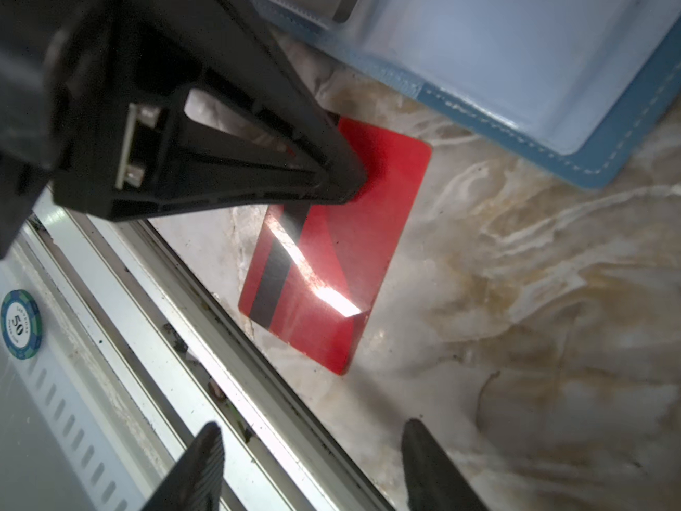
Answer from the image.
### would 4 cm of forward travel leave the gripper short of the glossy red card
yes

### Work out how much the end effector should move sideways and vertically to point at the glossy red card.
Jog 0.2 cm to the right and 2.3 cm up.

